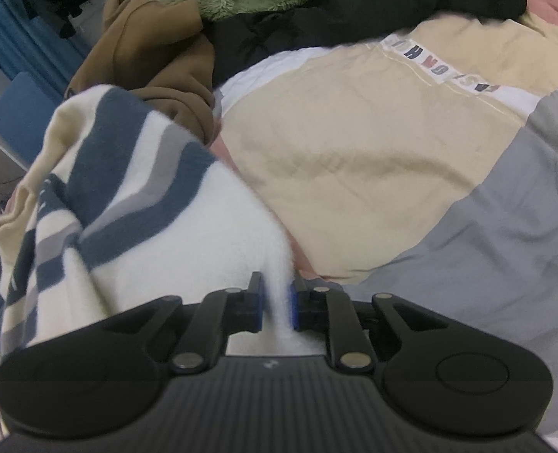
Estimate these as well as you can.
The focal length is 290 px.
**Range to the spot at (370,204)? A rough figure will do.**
Approximately 20 cm

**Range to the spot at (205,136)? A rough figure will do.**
Approximately 28 cm

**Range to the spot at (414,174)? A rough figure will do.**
Approximately 19 cm

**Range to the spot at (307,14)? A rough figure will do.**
Approximately 32 cm

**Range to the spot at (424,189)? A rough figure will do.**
Approximately 18 cm

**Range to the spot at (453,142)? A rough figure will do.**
Approximately 18 cm

